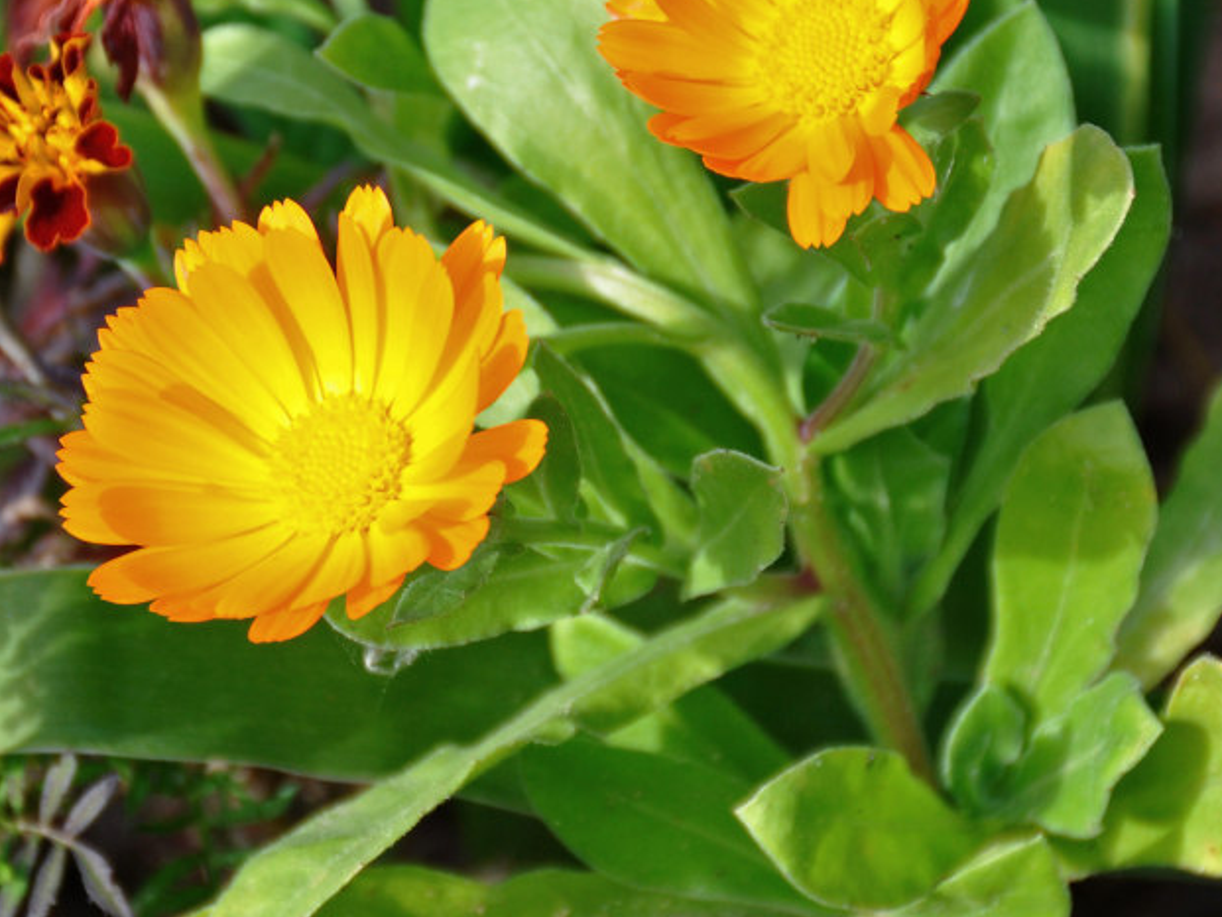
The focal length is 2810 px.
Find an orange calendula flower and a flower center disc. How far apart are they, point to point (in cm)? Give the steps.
Orange calendula flower: at (298, 420), depth ≈ 30.0 cm
Flower center disc: at (339, 465), depth ≈ 29.5 cm
Offset in the image plane ≈ 0.7 cm
Depth offset = 30.0 - 29.5 = 0.5 cm
Distance = sqrt(offset in the image plane^2 + depth offset^2) = sqrt(0.7^2 + 0.5^2) = 0.9 cm
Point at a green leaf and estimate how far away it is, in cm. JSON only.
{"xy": [162, 675], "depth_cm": 33.1}
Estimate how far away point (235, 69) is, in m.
0.36
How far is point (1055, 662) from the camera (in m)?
0.34
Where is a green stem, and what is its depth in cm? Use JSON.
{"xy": [855, 620], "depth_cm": 33.7}
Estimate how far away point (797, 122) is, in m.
0.29
